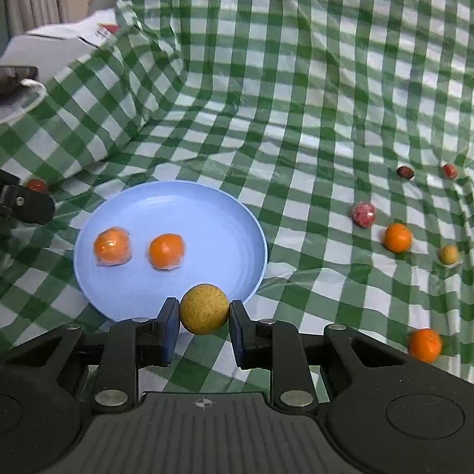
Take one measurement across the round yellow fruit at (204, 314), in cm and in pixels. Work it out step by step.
Physical span ~ 2.3 cm
Opposite edges: (204, 283), (204, 334)
Span in pixels = 334 - 283 = 51 px
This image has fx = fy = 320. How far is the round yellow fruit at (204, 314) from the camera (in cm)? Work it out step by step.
Distance from the camera = focal length * physical span / span in pixels = 320 * 2.3 / 51 = 14.4 cm
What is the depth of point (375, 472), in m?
0.033
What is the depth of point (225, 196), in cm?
37.5
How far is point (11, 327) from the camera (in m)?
0.258
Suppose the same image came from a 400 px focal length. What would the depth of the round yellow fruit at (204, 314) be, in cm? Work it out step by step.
Distance from the camera = focal length * physical span / span in pixels = 400 * 2.3 / 51 = 18.0 cm
